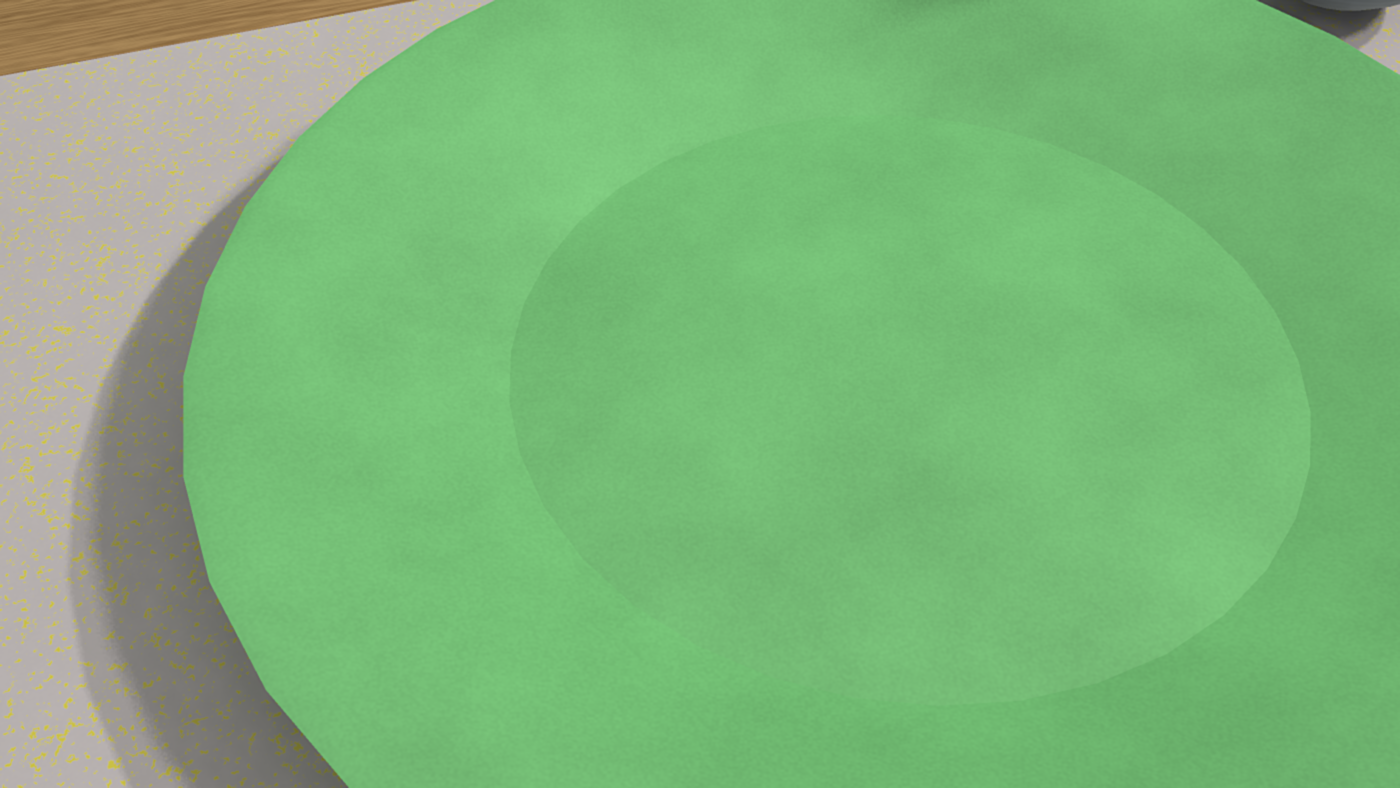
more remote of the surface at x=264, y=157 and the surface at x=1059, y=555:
The surface at x=264, y=157
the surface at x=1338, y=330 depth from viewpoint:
28.0 centimeters
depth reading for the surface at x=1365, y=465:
25.7 centimeters
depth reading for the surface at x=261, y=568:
22.9 centimeters
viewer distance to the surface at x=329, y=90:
34.6 centimeters
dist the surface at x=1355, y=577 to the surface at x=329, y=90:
25.1 centimeters
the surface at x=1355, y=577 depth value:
24.0 centimeters
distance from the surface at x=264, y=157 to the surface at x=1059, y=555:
20.1 centimeters
